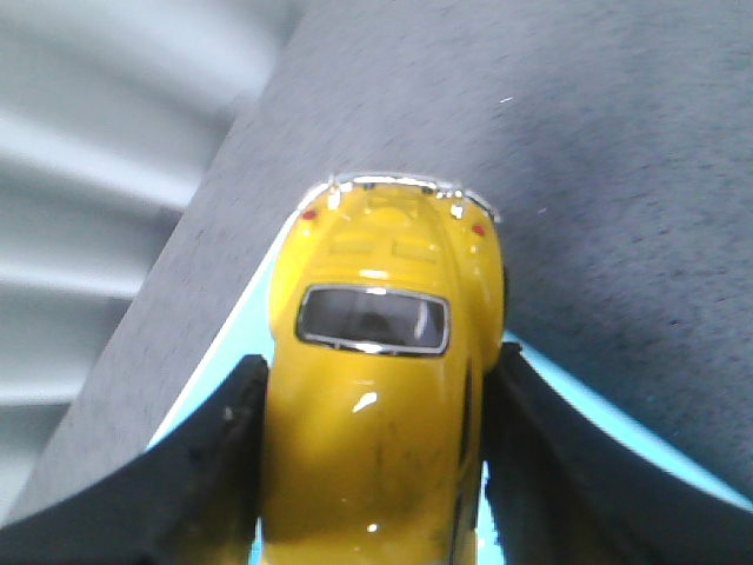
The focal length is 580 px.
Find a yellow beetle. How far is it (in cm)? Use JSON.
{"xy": [377, 390], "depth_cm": 9.1}
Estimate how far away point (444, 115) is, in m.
0.383
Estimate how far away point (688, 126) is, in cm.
31.5
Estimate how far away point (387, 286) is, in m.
0.097
